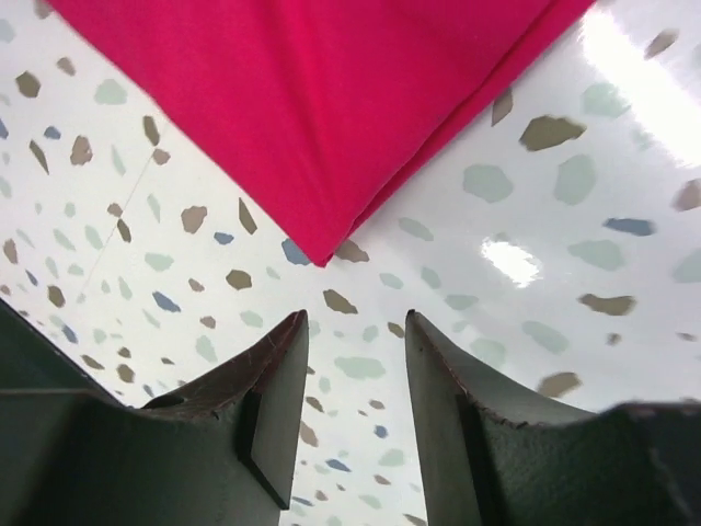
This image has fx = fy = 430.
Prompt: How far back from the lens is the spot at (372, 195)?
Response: In camera coordinates, the spot at (372, 195) has a depth of 173 mm.

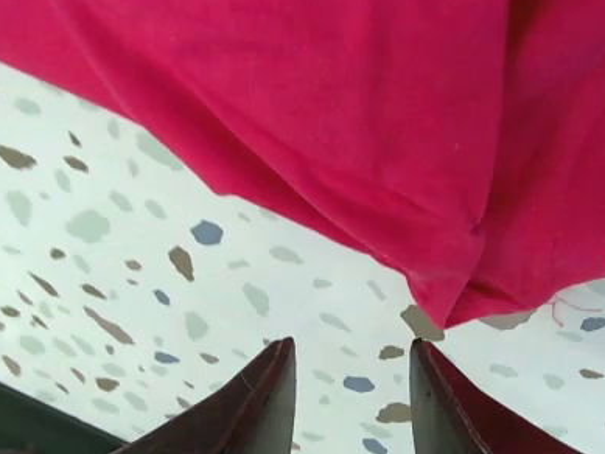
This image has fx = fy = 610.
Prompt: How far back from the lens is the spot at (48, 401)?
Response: In camera coordinates, the spot at (48, 401) has a depth of 417 mm.

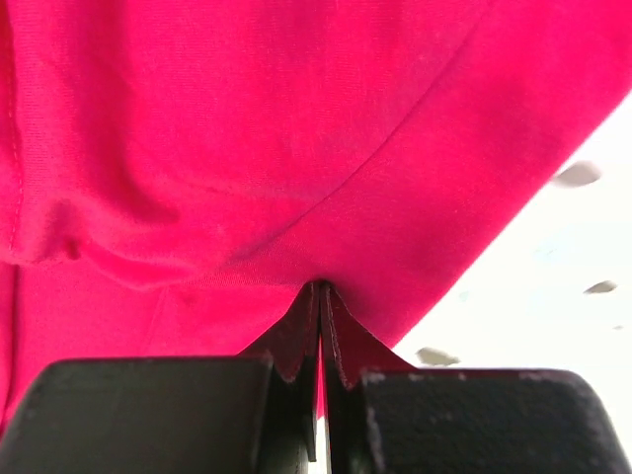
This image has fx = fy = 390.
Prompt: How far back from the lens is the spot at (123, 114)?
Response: In camera coordinates, the spot at (123, 114) has a depth of 114 mm.

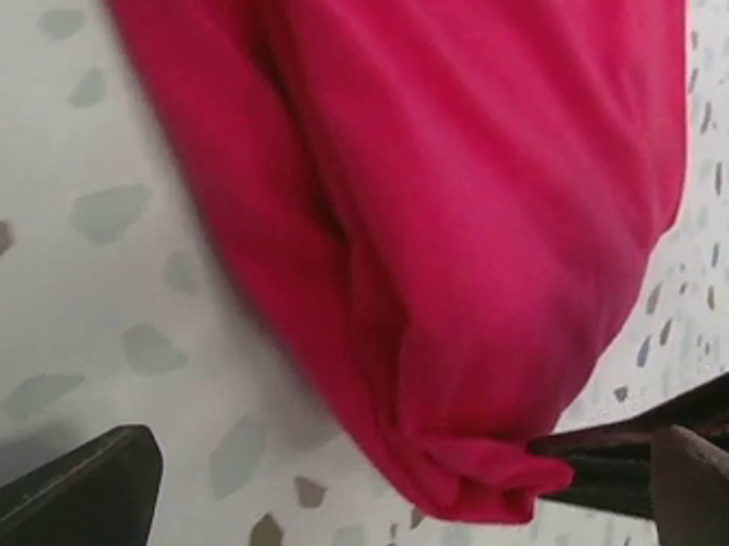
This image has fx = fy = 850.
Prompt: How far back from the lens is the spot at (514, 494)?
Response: In camera coordinates, the spot at (514, 494) has a depth of 194 mm.

